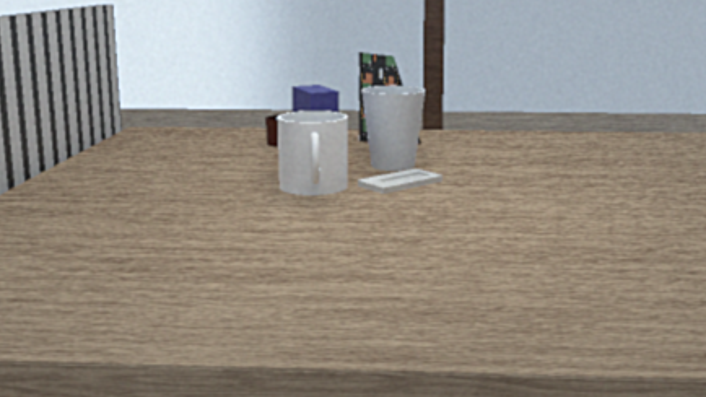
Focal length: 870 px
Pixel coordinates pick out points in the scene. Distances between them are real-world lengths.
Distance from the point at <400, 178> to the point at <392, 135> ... 74 millimeters
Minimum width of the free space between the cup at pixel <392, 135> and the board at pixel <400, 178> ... 29 millimeters
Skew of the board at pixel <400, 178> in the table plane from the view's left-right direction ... 38 degrees
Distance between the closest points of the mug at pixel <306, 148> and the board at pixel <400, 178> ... 13 millimeters
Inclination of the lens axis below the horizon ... 15 degrees
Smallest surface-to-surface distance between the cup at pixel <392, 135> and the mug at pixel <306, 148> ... 72 millimeters
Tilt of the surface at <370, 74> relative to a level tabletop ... 90 degrees
